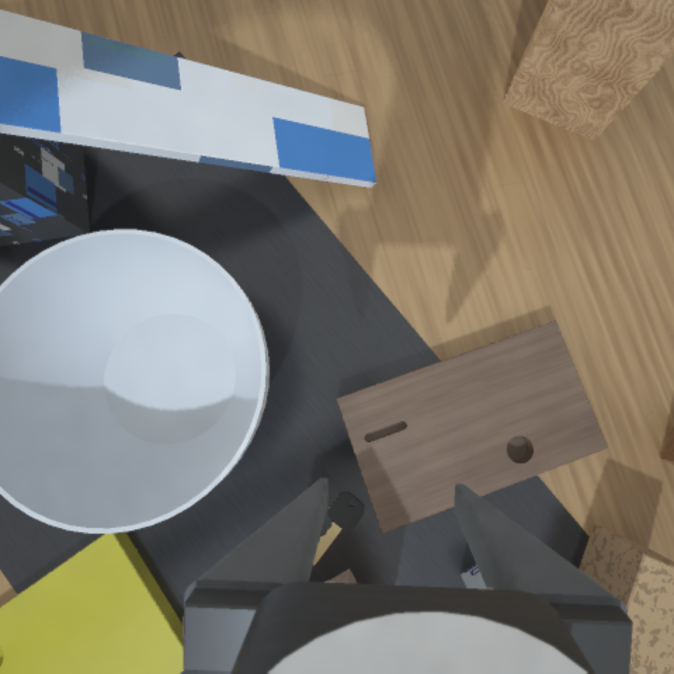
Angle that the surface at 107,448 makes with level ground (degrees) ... 49 deg
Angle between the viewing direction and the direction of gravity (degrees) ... 8 deg
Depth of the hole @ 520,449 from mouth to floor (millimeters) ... 11 millimetres
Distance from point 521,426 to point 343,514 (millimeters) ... 123 millimetres
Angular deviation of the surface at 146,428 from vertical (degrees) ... 90 deg
